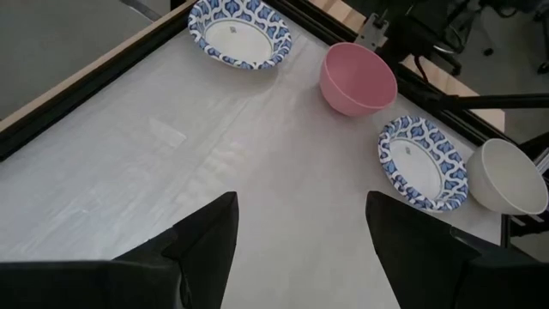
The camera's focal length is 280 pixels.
If a curtain were drawn across the photo starting from the right edge, would the blue-patterned white bowl at (420, 159) be hidden before the centre is?
[a] yes
[b] no
a
If you swept your gaze across the photo from one side edge to the other, which edge, right or left, should you start from to reach the pink bowl at (357, 77) as late as possible?
[a] left
[b] right
a
